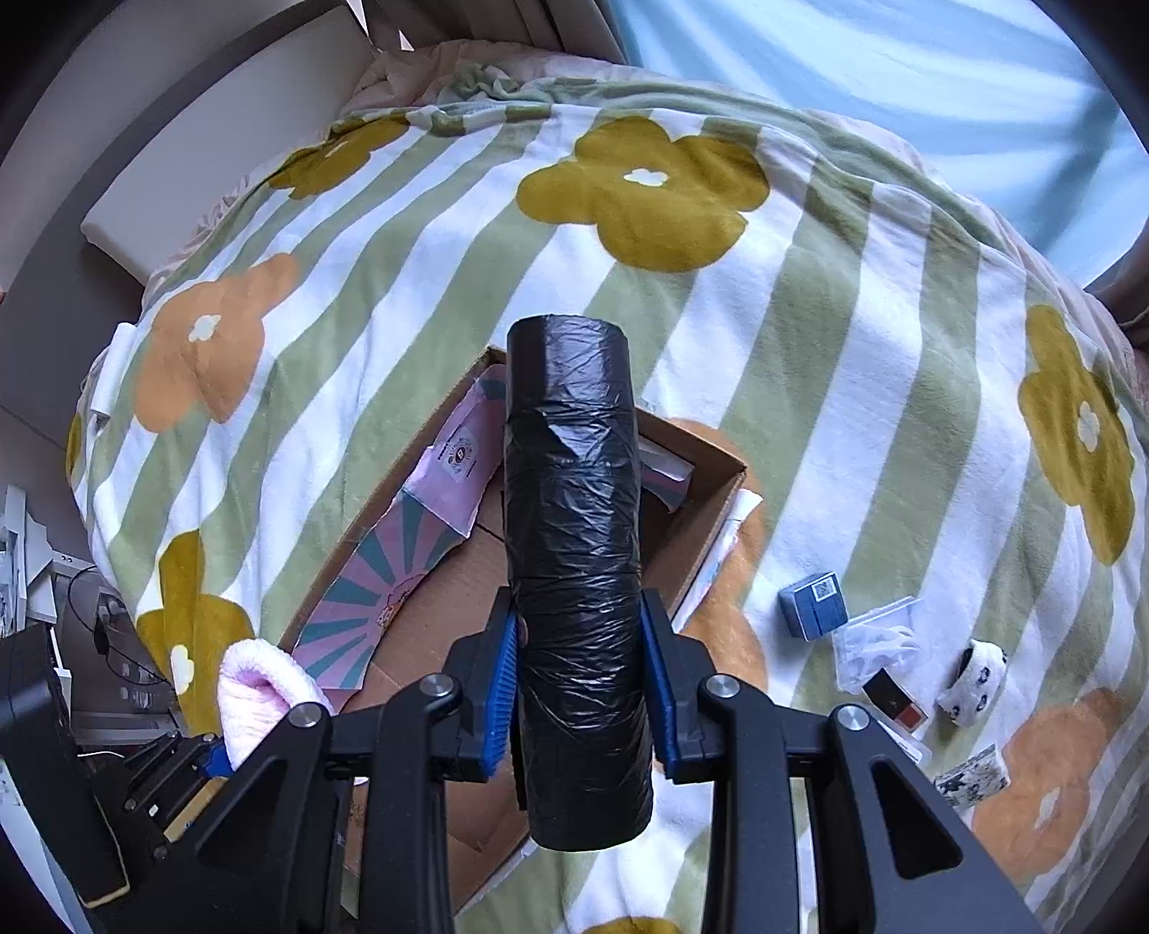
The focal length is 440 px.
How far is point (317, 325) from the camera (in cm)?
38.2
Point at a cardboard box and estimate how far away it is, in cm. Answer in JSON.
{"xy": [452, 601], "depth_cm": 30.6}
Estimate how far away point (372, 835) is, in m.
0.041
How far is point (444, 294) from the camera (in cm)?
37.1
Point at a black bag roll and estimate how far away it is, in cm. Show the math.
Location: (572, 432)
Edges: (510, 585), (639, 580)
Size in the image = sqrt((639 - 510)^2 + (585 - 580)^2) = 129 px
True size ≈ 3.2 cm
Depth = focal length * true size / size in the image = 440 * 3.2 / 129 = 10.9 cm
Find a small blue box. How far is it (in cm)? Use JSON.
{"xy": [811, 604], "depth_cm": 25.0}
